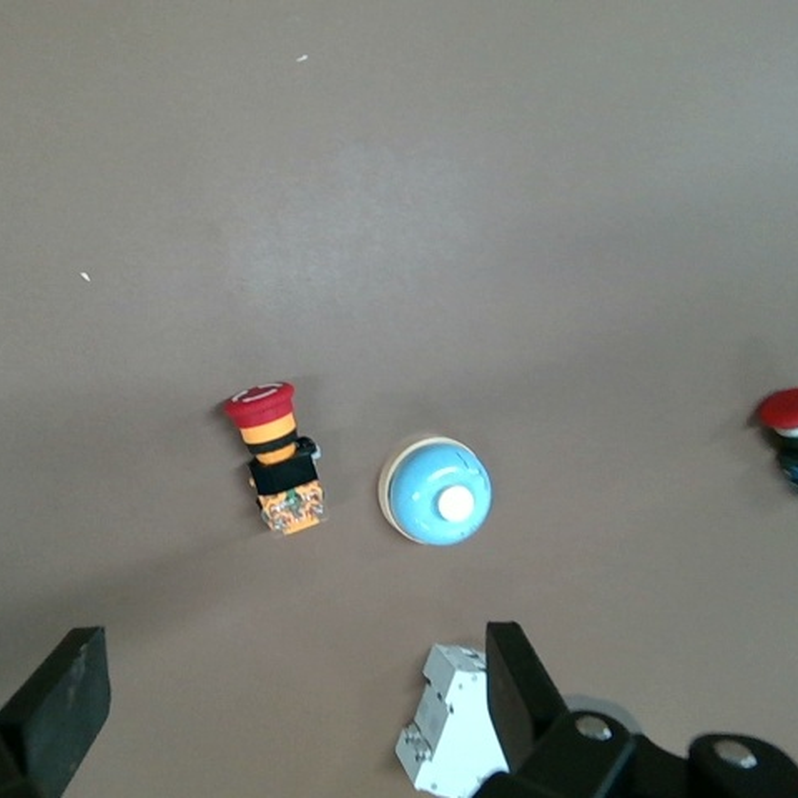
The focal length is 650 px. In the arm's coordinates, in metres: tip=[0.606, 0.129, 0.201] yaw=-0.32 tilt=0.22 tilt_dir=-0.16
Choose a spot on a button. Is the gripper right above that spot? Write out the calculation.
Button: at (276, 458)
Spot straight below the gripper: (238, 480)
Gap right in the image ~ 0.019 m
Gap up in the image ~ 0.016 m
Image right, in the arm's axes = (cos(yaw), sin(yaw)) = (cos(-0.32), sin(-0.32)) = (0.949, -0.315)
Image up, in the arm's axes = (-sin(yaw), cos(yaw)) = (0.315, 0.949)
Move = gap right * image right + gap up * image up = 0.019 * (0.949, -0.315) + 0.016 * (0.315, 0.949) = (0.023, 0.009) m
Goal = tip + move = (0.606, 0.129) + (0.023, 0.009) = (0.629, 0.138) m
Distance to move = sqrt(0.023**2 + 0.009**2) = 0.025 m
Lined up (within 0.02 m)? 0.025 >= 0.02, so no
